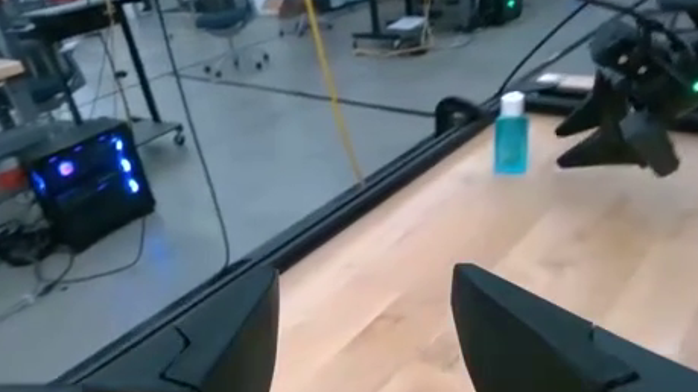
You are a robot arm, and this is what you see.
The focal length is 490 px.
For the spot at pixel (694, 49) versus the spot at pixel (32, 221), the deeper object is the spot at pixel (32, 221).
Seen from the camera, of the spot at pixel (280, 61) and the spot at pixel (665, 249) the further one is the spot at pixel (280, 61).
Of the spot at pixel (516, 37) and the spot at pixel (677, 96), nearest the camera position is the spot at pixel (677, 96).
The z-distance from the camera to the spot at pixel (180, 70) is 5.14 m.
